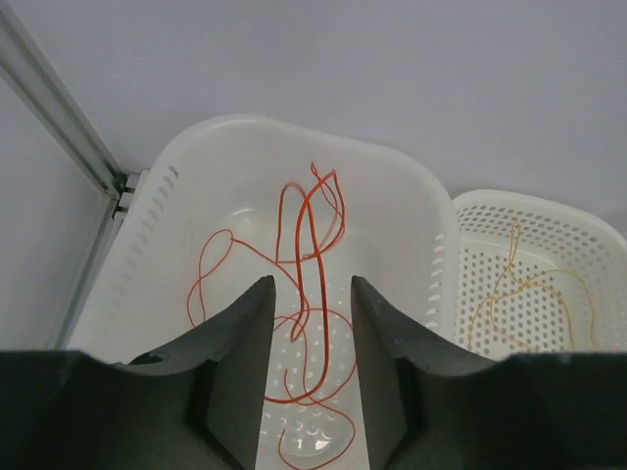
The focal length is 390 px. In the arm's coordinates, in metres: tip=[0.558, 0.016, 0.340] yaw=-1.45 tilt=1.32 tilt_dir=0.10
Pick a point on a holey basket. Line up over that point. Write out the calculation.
Holey basket: at (563, 230)
Where the gripper would land: (295, 372)
Offset right in the picture ~ 0.325 m
Offset up in the picture ~ 0.162 m
Picture right, in the arm's axes = (cos(yaw), sin(yaw)) = (cos(-1.45), sin(-1.45)) = (0.121, -0.993)
Picture up, in the arm's axes = (-sin(yaw), cos(yaw)) = (0.993, 0.121)
Move = offset right * picture right + offset up * picture up = 0.325 * (0.121, -0.993) + 0.162 * (0.993, 0.121) = (0.200, -0.303) m
Target = tip + move = (0.558, 0.016) + (0.200, -0.303) = (0.758, -0.287) m
Length of the move = sqrt(0.200**2 + (-0.303)**2) = 0.363 m
Lined up already (within 0.02 m)? 0.363 >= 0.02, so no
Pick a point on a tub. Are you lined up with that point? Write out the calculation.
Tub: at (392, 191)
Where the gripper would land: (295, 372)
Offset right in the picture ~ 0.095 m
Offset up in the picture ~ 0.172 m
Picture right, in the arm's axes = (cos(yaw), sin(yaw)) = (cos(-1.45), sin(-1.45)) = (0.121, -0.993)
Picture up, in the arm's axes = (-sin(yaw), cos(yaw)) = (0.993, 0.121)
Move = offset right * picture right + offset up * picture up = 0.095 * (0.121, -0.993) + 0.172 * (0.993, 0.121) = (0.182, -0.074) m
Target = tip + move = (0.558, 0.016) + (0.182, -0.074) = (0.740, -0.058) m
Length of the move = sqrt(0.182**2 + (-0.074)**2) = 0.196 m
Lined up (within 0.02 m)? 0.196 >= 0.02, so no
